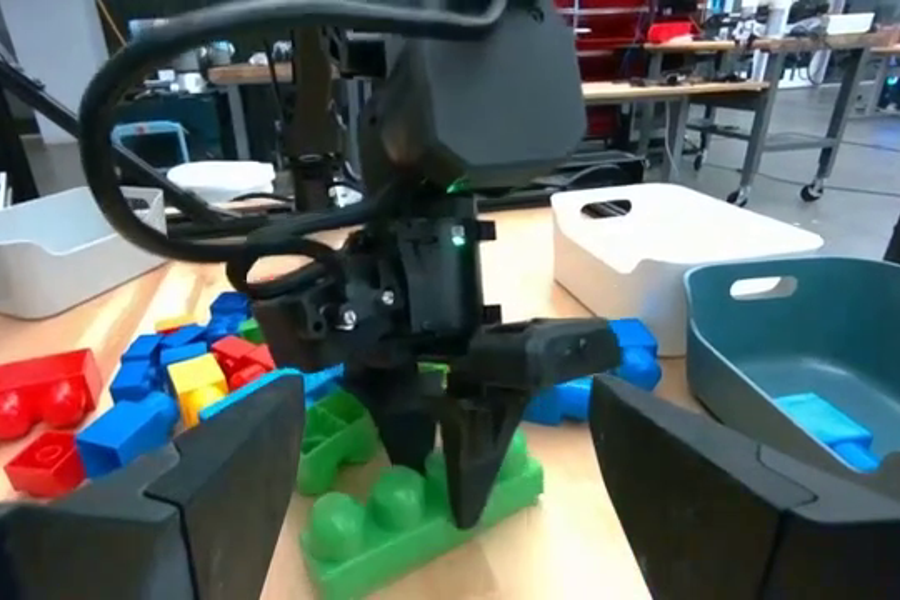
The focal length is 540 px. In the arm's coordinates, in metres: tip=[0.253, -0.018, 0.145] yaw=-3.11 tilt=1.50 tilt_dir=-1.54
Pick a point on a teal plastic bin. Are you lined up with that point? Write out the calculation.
Teal plastic bin: pixel (805, 324)
Spot straight below the gripper: below the image
Gap right in the image ≈ 0.271 m
Gap up in the image ≈ 0.247 m
Image right, in the arm's axes = (cos(yaw), sin(yaw)) = (cos(-3.11), sin(-3.11)) = (-1.000, -0.032)
Image up, in the arm's axes = (-sin(yaw), cos(yaw)) = (0.032, -1.000)
Move = gap right * image right + gap up * image up = 0.271 * (-1.000, -0.032) + 0.247 * (0.032, -1.000) = (-0.263, -0.256) m
New position = tip + move = (0.253, -0.018) + (-0.263, -0.256) = (-0.010, -0.274) m
Length of the move = sqrt((-0.263)^2 + (-0.256)^2) = 0.367 m
Lined up (within 0.02 m)? 0.367 >= 0.02, so no
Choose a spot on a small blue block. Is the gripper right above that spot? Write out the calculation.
Small blue block: pixel (187, 334)
Spot straight below the gripper: below the image
Gap right in the image ≈ -0.182 m
Gap up in the image ≈ 0.274 m
Image right, in the arm's axes = (cos(yaw), sin(yaw)) = (cos(-3.11), sin(-3.11)) = (-1.000, -0.032)
Image up, in the arm's axes = (-sin(yaw), cos(yaw)) = (0.032, -1.000)
Move = gap right * image right + gap up * image up = -0.182 * (-1.000, -0.032) + 0.274 * (0.032, -1.000) = (0.191, -0.268) m
New position = tip + move = (0.253, -0.018) + (0.191, -0.268) = (0.444, -0.286) m
Length of the move = sqrt(0.191^2 + (-0.268)^2) = 0.329 m
Lined up (within 0.02 m)? 0.329 >= 0.02, so no
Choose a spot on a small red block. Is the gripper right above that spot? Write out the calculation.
Small red block: pixel (47, 474)
Spot straight below the gripper: below the image
Gap right in the image ≈ -0.217 m
Gap up in the image ≈ 0.137 m
Image right, in the arm's axes = (cos(yaw), sin(yaw)) = (cos(-3.11), sin(-3.11)) = (-1.000, -0.032)
Image up, in the arm's axes = (-sin(yaw), cos(yaw)) = (0.032, -1.000)
Move = gap right * image right + gap up * image up = -0.217 * (-1.000, -0.032) + 0.137 * (0.032, -1.000) = (0.221, -0.130) m
New position = tip + move = (0.253, -0.018) + (0.221, -0.130) = (0.474, -0.148) m
Length of the move = sqrt(0.221^2 + (-0.130)^2) = 0.256 m
Lined up (within 0.02 m)? 0.256 >= 0.02, so no
